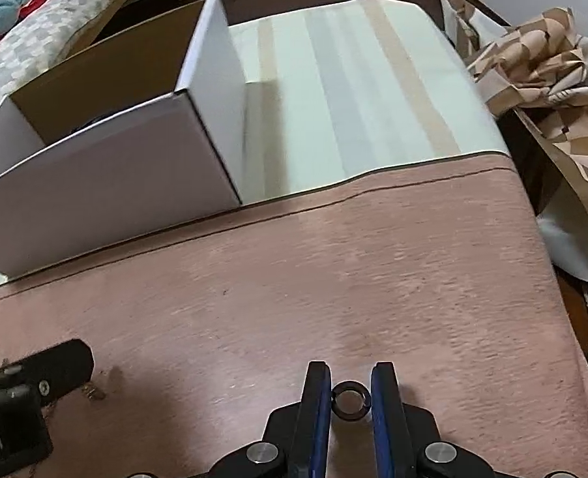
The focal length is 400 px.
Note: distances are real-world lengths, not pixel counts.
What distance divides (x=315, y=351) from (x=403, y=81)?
0.17 m

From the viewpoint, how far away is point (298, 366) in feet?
0.46

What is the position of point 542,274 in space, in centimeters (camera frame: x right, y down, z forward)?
(9.8, 1.3, 13.7)

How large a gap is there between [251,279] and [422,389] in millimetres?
82

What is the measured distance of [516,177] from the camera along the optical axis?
169mm

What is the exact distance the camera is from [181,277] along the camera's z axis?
179 millimetres

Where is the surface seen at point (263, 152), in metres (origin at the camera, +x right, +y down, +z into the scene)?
(-0.017, -0.046, 0.213)

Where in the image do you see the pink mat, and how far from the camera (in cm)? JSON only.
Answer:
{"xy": [353, 272], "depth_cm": 15.8}

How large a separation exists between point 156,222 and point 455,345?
150mm

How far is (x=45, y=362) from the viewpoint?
119 mm

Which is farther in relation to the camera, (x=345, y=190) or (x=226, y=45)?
(x=226, y=45)

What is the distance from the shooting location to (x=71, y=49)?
2.276 ft

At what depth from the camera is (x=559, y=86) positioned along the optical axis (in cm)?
46.7

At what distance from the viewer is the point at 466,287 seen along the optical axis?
0.14 m

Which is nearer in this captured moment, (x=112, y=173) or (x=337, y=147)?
(x=112, y=173)

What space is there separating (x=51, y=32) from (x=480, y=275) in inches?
34.89

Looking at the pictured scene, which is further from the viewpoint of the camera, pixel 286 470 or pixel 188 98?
pixel 188 98

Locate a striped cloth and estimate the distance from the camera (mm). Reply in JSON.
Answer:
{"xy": [353, 90], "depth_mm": 226}

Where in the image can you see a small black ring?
(351, 398)

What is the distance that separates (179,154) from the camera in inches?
6.45
